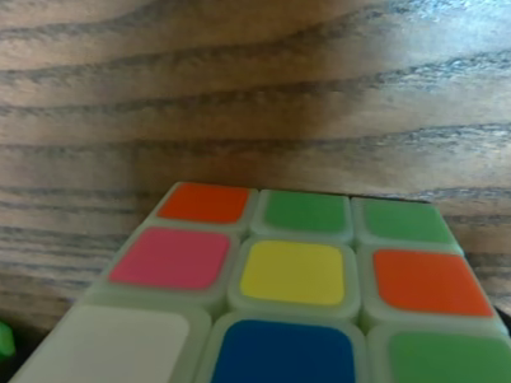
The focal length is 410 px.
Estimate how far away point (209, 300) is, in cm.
5.8
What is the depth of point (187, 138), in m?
0.09
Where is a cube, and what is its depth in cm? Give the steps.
Location: (267, 350)
Edges: (205, 349), (365, 349)
Size in the image = 365 - 205 = 160 px
Actual size ≈ 2.0 cm
Depth = focal length · actual size / size in the image = 410 · 2.0 / 160 = 5.1 cm
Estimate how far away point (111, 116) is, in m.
0.09
